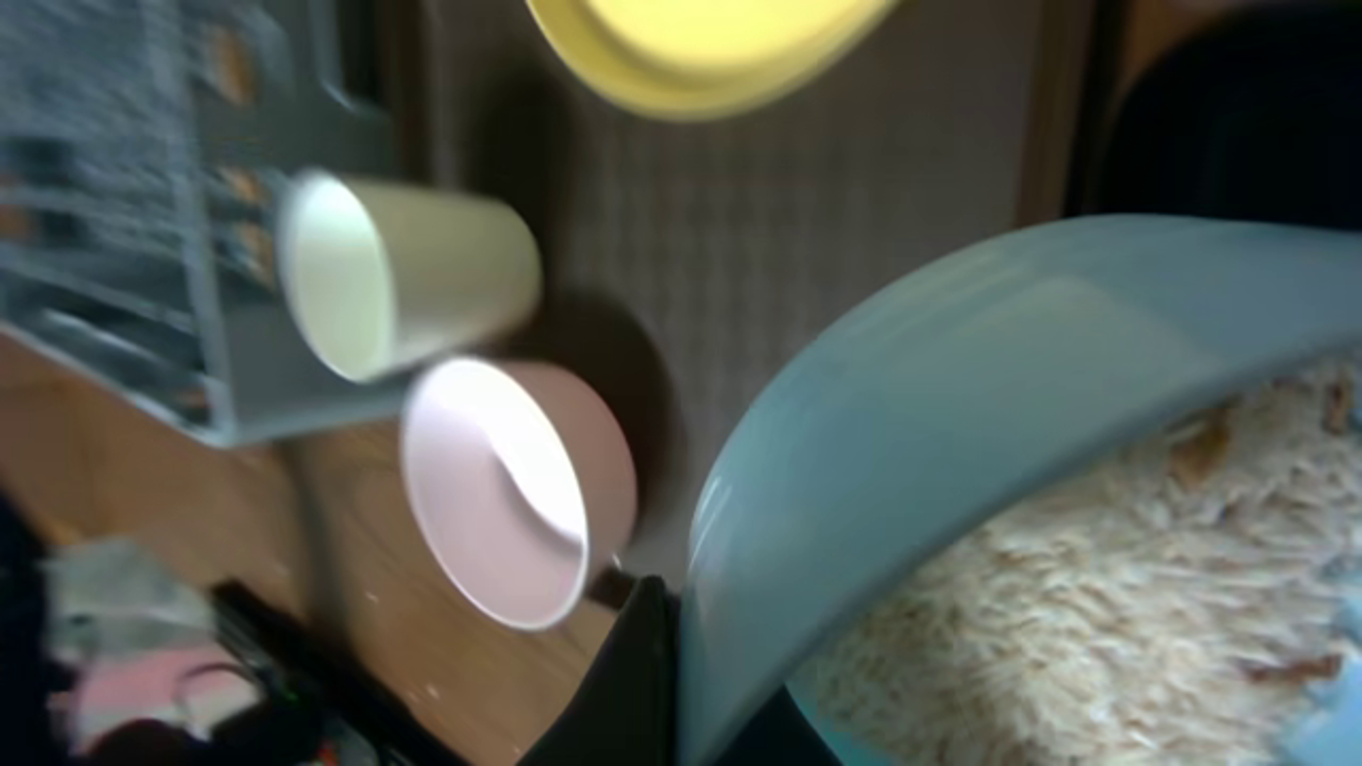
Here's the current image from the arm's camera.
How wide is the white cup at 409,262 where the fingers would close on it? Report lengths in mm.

Approximately 73 millimeters

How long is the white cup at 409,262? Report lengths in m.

Approximately 0.109 meters

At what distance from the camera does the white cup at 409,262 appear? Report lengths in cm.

Approximately 25.9 centimeters

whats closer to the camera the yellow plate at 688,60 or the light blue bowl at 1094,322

The light blue bowl

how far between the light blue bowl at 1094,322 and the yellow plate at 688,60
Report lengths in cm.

Approximately 21.5 centimeters

